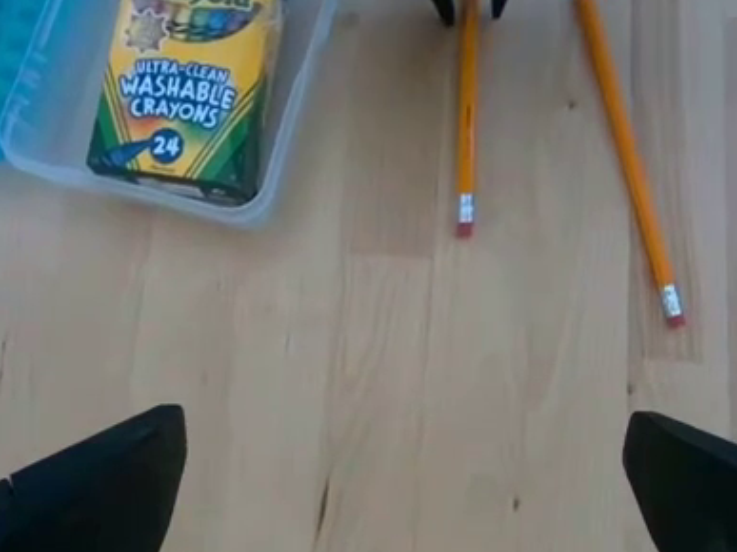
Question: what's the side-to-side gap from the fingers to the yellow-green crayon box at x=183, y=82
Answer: 3.4 inches to the left

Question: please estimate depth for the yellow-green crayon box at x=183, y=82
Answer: 10.8 inches

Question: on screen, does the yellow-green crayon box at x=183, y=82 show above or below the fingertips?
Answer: above

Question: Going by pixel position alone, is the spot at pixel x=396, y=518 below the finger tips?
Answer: yes

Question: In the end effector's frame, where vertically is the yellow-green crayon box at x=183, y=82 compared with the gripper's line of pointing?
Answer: 2.7 inches up

